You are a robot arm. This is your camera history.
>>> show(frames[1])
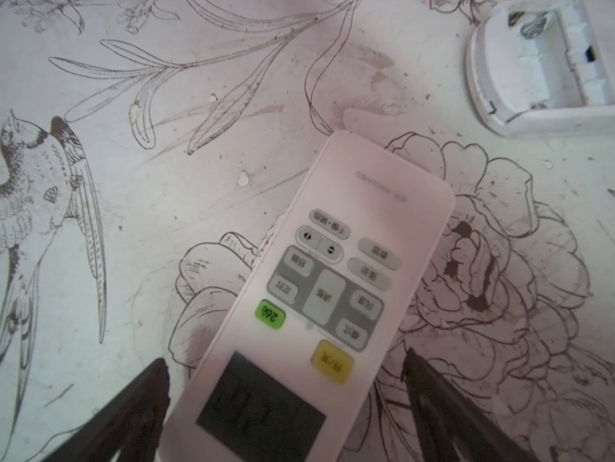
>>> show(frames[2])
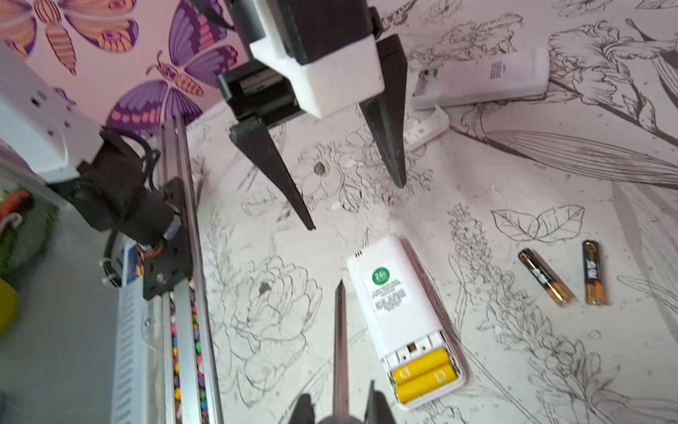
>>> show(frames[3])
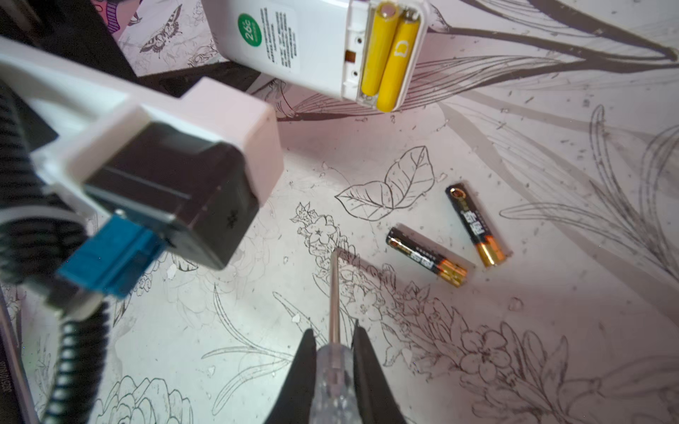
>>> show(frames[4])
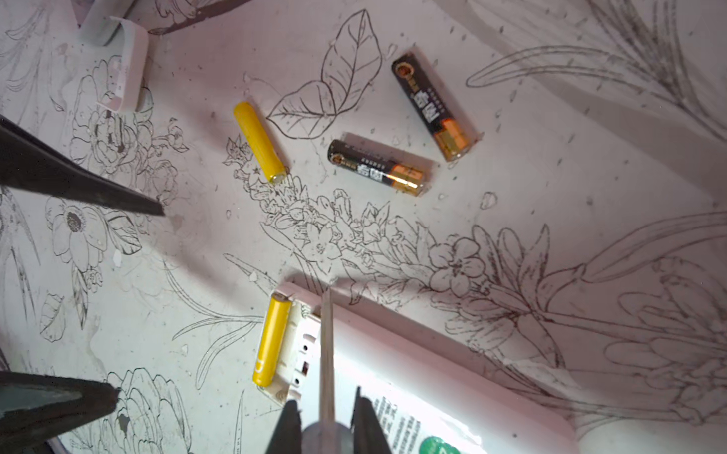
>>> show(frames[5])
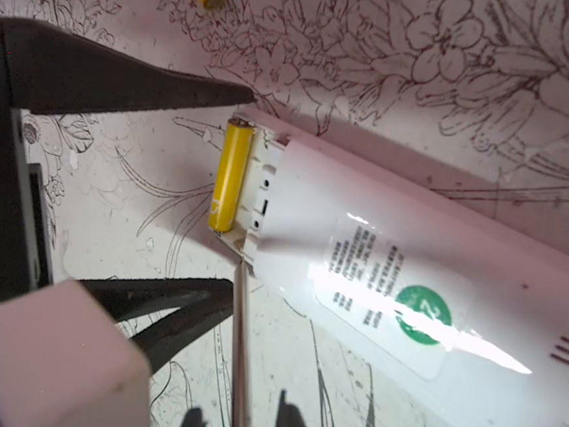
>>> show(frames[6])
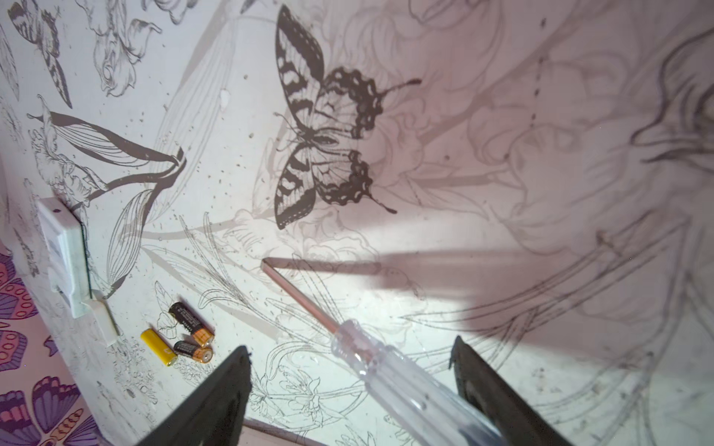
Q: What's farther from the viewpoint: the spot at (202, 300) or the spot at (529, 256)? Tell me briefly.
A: The spot at (202, 300) is the more distant one.
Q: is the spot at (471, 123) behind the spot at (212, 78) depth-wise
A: No.
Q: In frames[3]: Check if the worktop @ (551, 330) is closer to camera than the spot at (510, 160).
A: Yes.
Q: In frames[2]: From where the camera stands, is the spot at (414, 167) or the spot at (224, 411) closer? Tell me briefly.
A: The closer one is the spot at (224, 411).
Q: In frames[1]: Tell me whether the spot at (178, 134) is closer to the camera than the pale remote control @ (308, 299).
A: No.
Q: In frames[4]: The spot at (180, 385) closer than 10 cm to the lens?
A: No.
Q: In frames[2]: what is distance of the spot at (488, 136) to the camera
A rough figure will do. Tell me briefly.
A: Roughly 34 cm from the viewpoint.
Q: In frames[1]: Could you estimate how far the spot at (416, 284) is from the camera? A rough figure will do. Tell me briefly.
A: Its depth is about 10 cm.
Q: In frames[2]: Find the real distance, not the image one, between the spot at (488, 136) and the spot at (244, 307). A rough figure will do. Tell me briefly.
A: They're about 30 cm apart.
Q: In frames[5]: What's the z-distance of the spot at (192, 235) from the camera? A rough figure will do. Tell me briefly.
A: Maybe 22 cm.
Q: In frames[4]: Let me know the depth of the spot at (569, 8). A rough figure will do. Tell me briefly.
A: It's 12 cm away.
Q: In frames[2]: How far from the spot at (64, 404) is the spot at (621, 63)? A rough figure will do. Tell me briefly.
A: About 69 cm.
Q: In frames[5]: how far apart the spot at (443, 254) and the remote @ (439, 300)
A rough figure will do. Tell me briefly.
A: Approximately 1 cm.
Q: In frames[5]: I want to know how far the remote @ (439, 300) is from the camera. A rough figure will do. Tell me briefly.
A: 13 cm.
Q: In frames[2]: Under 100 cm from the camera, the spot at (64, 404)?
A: Yes.
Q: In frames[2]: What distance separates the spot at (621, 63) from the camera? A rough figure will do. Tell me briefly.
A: 32 cm from the camera.
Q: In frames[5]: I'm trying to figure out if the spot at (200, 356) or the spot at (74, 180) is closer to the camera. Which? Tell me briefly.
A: It looks like the spot at (200, 356) is nearer.
